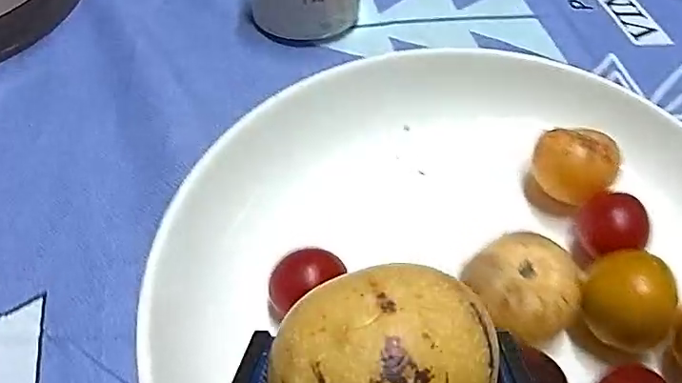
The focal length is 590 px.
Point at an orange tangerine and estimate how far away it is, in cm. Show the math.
Position in the image: (574, 165)
Edges: (575, 129), (575, 205)
Span in pixels = 205 - 129 = 76 px
Real span ~ 3.1 cm
Depth = focal length * real span / span in pixels = 590 * 3.1 / 76 = 24.1 cm
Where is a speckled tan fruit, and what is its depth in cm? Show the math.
Position in the image: (522, 286)
Edges: (495, 239), (563, 331)
Span in pixels = sqrt((563 - 495)**2 + (331 - 239)**2) = 114 px
Real span ~ 3.9 cm
Depth = focal length * real span / span in pixels = 590 * 3.9 / 114 = 20.2 cm
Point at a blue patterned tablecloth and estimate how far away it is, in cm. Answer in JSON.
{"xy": [1, 141], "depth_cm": 26.4}
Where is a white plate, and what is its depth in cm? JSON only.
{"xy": [230, 217], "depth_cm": 21.6}
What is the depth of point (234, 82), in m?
0.301
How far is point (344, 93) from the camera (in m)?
0.253
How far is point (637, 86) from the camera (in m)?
0.327
